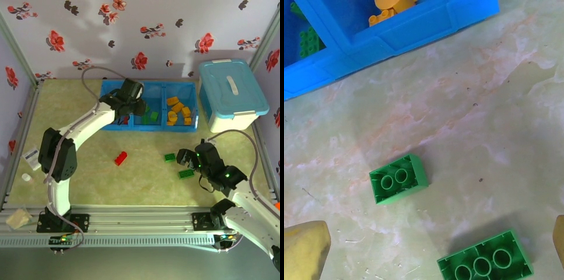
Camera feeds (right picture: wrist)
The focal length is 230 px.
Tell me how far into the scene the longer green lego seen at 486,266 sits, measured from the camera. 16.6 cm
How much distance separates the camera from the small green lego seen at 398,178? 21.2 cm
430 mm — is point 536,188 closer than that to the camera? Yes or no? yes
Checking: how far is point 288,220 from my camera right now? 28.7 cm
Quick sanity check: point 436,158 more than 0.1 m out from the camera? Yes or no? yes
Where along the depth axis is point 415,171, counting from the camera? 20.1 cm
